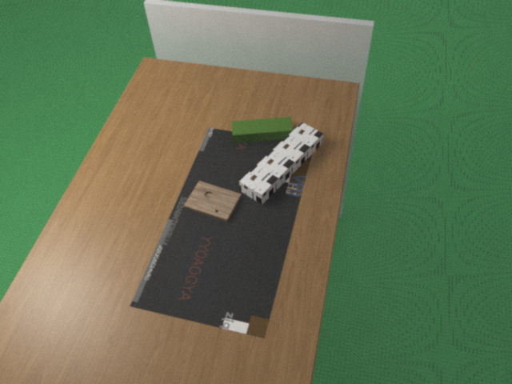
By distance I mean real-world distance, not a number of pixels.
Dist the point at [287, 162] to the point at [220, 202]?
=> around 16.2 cm
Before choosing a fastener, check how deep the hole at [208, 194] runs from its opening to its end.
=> around 0.5 cm
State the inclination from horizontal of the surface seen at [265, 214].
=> around 0°
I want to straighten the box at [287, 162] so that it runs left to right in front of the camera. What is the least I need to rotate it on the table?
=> around 51°
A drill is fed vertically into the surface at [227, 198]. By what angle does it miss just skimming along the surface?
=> around 90°
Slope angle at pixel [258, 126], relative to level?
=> around 0°
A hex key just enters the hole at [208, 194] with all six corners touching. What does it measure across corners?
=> around 1.8 cm
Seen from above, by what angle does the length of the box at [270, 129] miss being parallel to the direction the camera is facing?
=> around 89°
